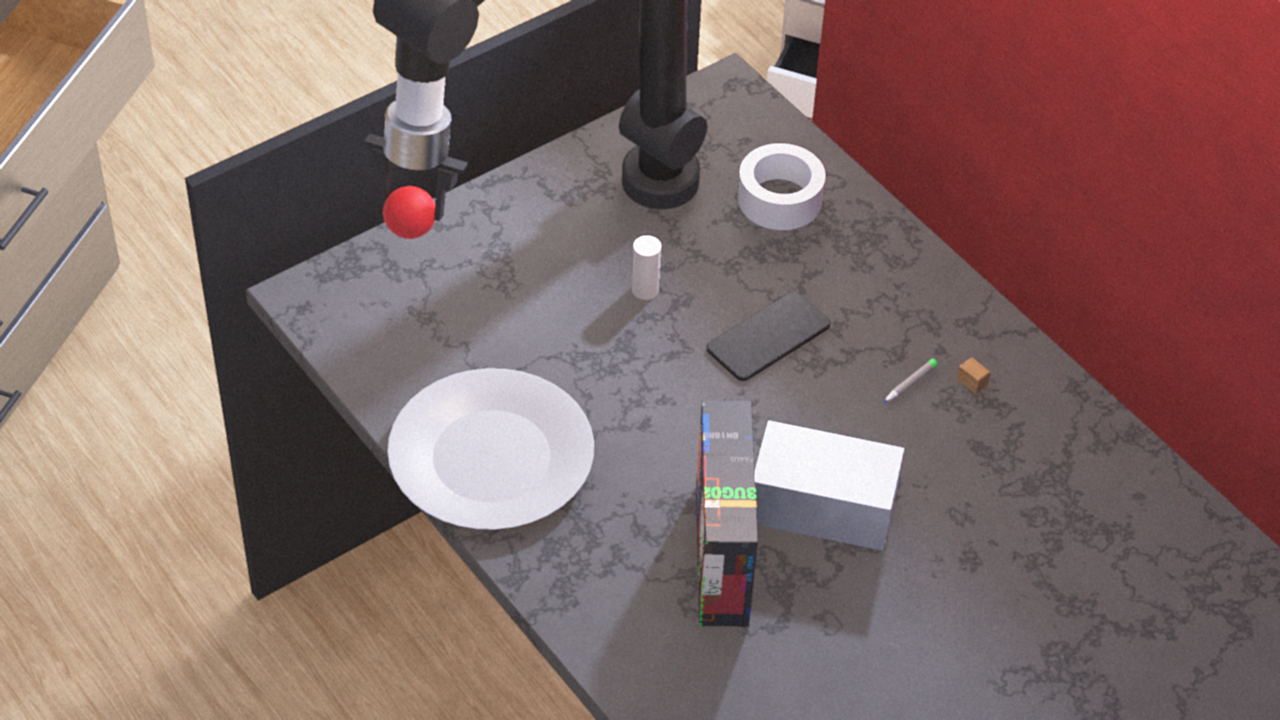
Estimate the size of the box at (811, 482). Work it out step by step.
Real span ≈ 16.1 cm
Edges: (755, 471), (894, 499)
Span in the image = √((894 − 755)² + (499 − 471)²) = 142 px
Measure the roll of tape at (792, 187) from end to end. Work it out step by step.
Real span ≈ 10.8 cm
Edges: (739, 182), (822, 191)
Span in the image = √((822 − 739)² + (191 − 182)²) = 83 px
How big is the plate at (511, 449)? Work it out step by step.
Real span ≈ 24.1 cm
Edges: (388, 449), (593, 449)
Span in the image = 593 − 388 = 205 px
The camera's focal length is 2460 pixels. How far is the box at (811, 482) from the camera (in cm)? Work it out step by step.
Distance = focal length × real span / span in the image = 2460 × 16.1 / 142 = 278.9 cm
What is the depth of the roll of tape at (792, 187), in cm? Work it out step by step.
Distance = focal length × real span / span in the image = 2460 × 10.8 / 83 = 320.1 cm
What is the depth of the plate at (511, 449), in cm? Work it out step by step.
Distance = focal length × real span / span in the image = 2460 × 24.1 / 205 = 289.2 cm
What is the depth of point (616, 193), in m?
3.201
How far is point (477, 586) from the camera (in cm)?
373.1
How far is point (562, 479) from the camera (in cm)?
287.5
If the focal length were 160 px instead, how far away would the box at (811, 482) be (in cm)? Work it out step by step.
Distance = focal length × real span / span in the image = 160 × 16.1 / 142 = 18.1 cm
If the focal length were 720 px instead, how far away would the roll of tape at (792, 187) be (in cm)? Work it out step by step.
Distance = focal length × real span / span in the image = 720 × 10.8 / 83 = 93.7 cm
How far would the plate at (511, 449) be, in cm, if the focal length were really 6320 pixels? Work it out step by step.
Distance = focal length × real span / span in the image = 6320 × 24.1 / 205 = 743.0 cm
